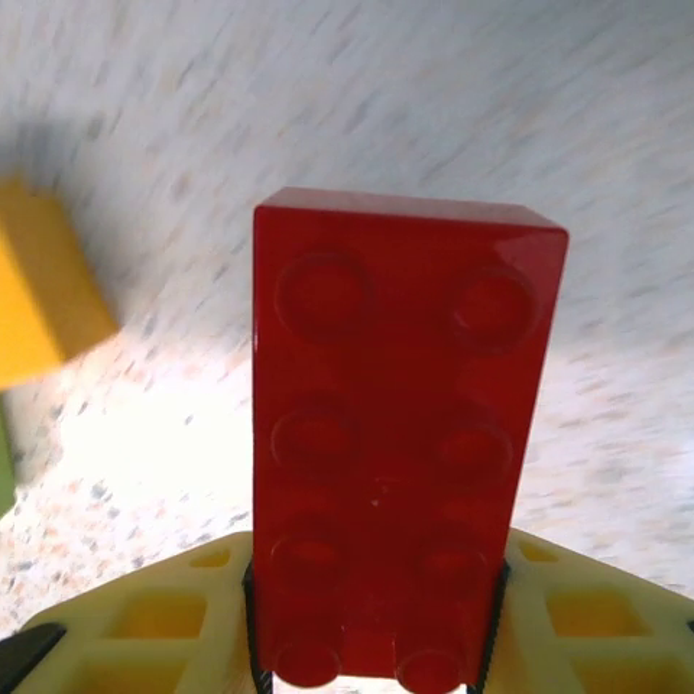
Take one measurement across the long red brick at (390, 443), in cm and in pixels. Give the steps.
Real size ≈ 3.0 cm
Edges: (253, 433), (524, 454)
Apparent size = √((524 - 253)² + (454 - 433)²) = 272 px
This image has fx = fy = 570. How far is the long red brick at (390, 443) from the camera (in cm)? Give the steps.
Distance = focal length × real size / apparent size = 570 × 3.0 / 272 = 6.3 cm
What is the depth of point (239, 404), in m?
0.154
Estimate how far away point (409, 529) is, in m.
0.067
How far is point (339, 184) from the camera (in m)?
0.141
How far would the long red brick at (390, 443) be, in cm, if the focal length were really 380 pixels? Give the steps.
Distance = focal length × real size / apparent size = 380 × 3.0 / 272 = 4.2 cm
